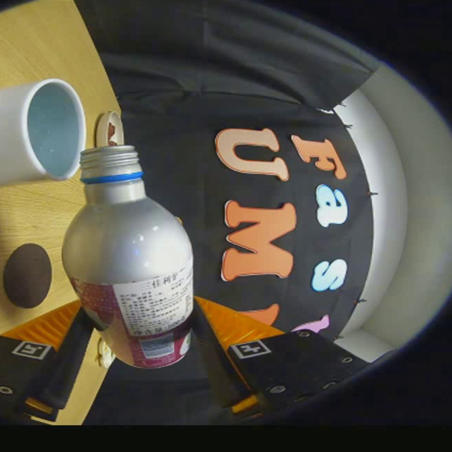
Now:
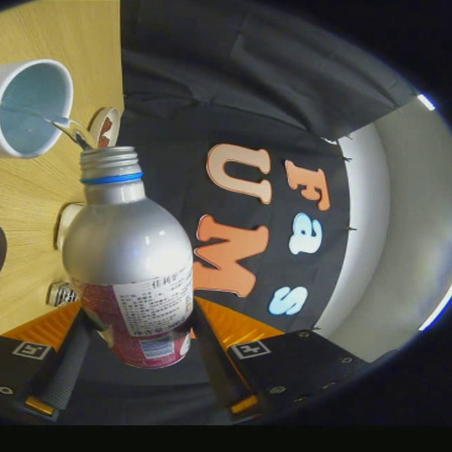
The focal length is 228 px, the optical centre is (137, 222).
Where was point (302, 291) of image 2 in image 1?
[341, 263]
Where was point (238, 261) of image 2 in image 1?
[272, 242]
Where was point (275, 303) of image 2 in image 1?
[317, 279]
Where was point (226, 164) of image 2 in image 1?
[235, 148]
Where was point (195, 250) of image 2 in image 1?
[227, 238]
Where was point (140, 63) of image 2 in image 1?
[121, 64]
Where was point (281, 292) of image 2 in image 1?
[321, 267]
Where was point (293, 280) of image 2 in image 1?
[329, 254]
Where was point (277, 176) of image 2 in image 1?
[288, 152]
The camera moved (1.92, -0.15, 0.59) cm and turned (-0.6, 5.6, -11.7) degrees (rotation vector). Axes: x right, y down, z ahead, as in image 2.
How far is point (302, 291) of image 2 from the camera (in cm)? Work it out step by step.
Same point in image 1: (341, 263)
Lens distortion: too large to triangulate
Estimated depth ≈ 78.1 cm
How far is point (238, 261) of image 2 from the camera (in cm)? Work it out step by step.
Same point in image 1: (272, 242)
Lens distortion: too large to triangulate
Estimated depth ≈ 81.4 cm
